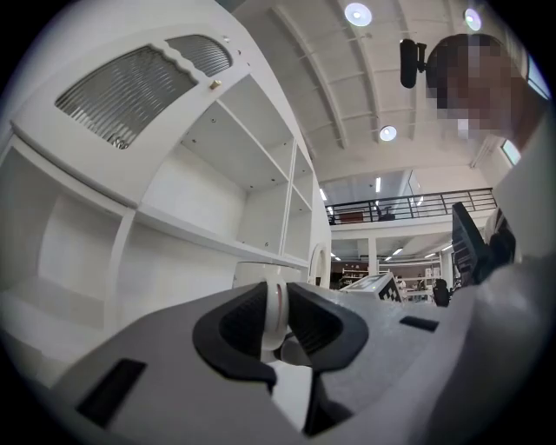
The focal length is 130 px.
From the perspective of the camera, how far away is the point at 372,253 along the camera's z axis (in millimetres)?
3276

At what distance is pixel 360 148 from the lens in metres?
4.900

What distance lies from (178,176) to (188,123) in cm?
26.2

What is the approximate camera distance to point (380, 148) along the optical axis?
4396mm

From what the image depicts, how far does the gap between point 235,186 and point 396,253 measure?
6790 millimetres

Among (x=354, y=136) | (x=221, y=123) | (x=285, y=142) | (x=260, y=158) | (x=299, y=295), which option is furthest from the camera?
(x=354, y=136)

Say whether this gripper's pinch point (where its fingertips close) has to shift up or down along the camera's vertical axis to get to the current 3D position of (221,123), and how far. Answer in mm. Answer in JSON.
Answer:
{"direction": "up", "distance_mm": 339}

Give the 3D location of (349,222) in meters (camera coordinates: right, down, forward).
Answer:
(2.569, 0.048, 4.289)

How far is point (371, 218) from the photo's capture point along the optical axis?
3.792 meters

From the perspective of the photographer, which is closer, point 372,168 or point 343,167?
point 372,168

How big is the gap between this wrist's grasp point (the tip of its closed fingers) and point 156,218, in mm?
218

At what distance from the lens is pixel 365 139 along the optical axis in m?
4.552

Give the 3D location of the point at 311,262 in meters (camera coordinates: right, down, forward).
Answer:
(0.378, 0.464, 1.376)

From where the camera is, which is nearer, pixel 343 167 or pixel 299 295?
pixel 299 295

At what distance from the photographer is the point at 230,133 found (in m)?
0.350

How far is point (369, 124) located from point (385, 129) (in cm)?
173.4

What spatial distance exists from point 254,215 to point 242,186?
6.68 inches

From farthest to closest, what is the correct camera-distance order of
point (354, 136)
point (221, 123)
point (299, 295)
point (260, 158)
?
1. point (354, 136)
2. point (260, 158)
3. point (221, 123)
4. point (299, 295)

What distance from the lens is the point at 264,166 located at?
0.476 metres

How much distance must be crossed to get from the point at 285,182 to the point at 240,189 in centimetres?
23.1

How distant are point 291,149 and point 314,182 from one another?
0.317 metres

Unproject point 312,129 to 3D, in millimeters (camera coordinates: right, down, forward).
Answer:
(1505, -3873, 4837)

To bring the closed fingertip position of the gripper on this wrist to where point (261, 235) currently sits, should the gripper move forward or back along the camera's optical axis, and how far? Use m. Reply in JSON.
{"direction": "forward", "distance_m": 0.398}

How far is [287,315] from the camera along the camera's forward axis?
98mm

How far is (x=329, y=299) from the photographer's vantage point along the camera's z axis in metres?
0.073

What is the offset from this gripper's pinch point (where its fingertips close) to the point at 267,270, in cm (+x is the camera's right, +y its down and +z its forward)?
(-1.7, -0.9, 0.2)
